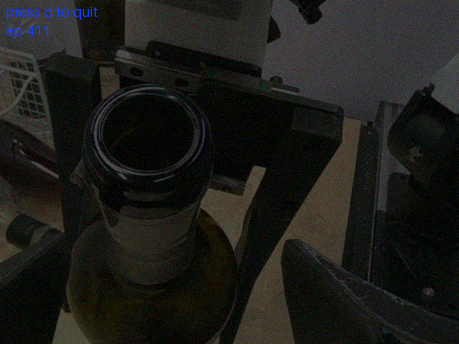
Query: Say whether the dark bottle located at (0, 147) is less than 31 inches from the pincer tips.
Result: Yes.
